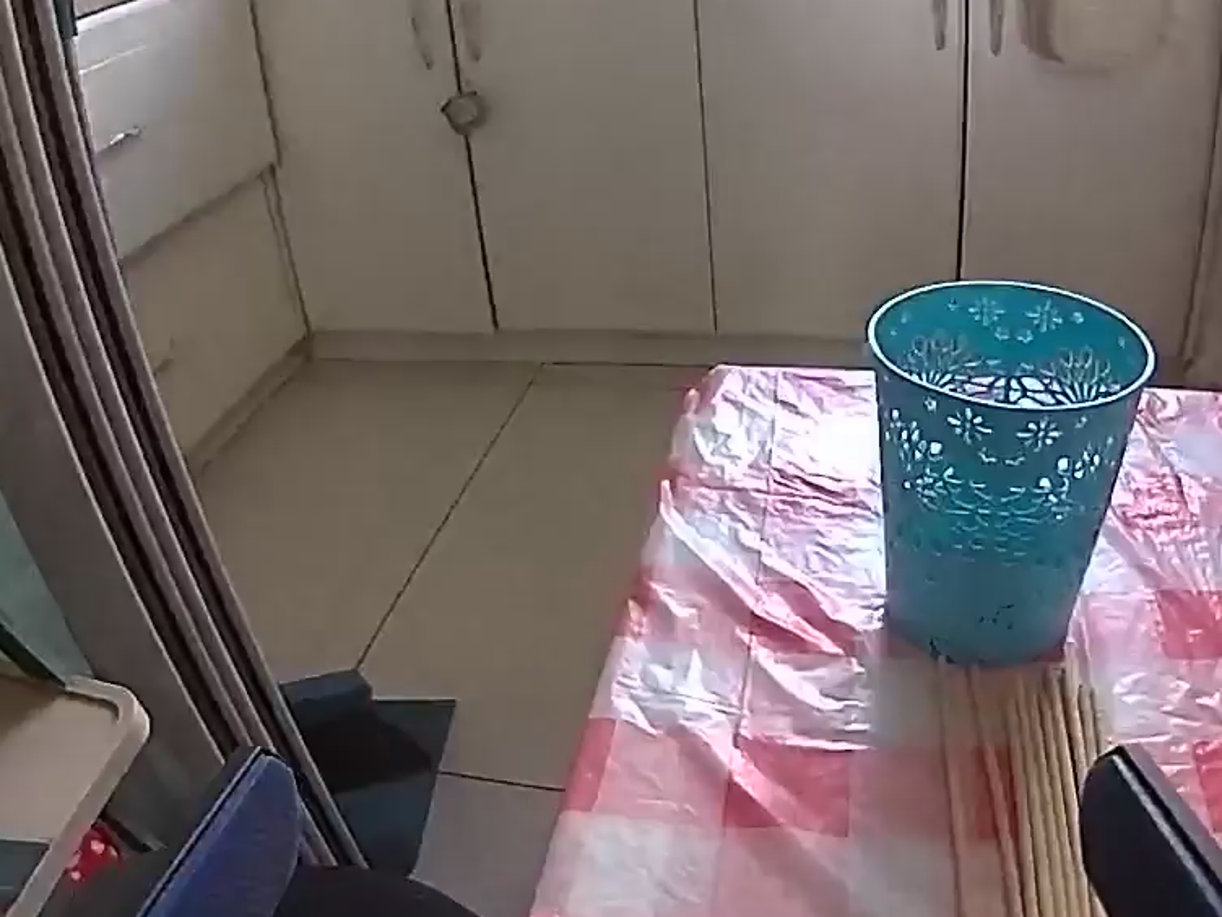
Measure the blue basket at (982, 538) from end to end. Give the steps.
Physical size ≈ 19.4 cm
Endpoints: (1012, 283), (1012, 664)
Size in pixels = 664 − 283 = 381 px
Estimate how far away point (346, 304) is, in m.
1.66
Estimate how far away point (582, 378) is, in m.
1.63
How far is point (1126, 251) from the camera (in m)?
1.35
